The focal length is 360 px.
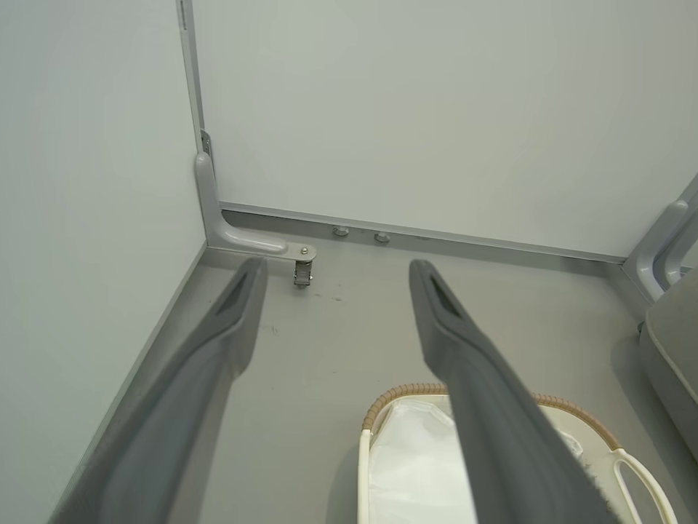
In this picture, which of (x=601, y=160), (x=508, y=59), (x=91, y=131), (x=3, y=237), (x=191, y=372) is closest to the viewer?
(x=191, y=372)

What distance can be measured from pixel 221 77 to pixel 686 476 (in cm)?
97.3

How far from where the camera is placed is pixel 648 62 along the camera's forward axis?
55.7 cm

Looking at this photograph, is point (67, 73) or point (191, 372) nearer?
point (191, 372)

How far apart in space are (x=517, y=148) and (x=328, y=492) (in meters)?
0.640

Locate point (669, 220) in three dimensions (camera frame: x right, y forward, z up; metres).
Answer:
(0.659, 0.739, 0.085)

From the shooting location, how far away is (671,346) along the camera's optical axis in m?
0.557

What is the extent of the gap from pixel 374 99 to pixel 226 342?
608 mm

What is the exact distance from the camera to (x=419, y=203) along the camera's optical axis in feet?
2.438

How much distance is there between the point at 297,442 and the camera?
0.497 metres

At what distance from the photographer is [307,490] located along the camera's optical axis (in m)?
0.457

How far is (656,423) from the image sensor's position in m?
0.601

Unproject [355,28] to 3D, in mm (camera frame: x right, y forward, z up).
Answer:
(11, 531, 362)

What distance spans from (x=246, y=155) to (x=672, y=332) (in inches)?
30.66

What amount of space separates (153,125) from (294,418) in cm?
44.1

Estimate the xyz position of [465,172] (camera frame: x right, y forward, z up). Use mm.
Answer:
(226, 693, 173)

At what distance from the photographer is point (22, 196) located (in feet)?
0.794

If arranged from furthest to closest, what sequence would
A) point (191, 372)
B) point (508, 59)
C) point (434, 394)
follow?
1. point (508, 59)
2. point (434, 394)
3. point (191, 372)

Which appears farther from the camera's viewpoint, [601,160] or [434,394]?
[601,160]

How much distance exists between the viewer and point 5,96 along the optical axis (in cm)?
21.3

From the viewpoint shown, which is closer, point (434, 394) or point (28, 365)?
point (28, 365)

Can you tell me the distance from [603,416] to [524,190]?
0.421m

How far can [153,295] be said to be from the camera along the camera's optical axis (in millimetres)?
476
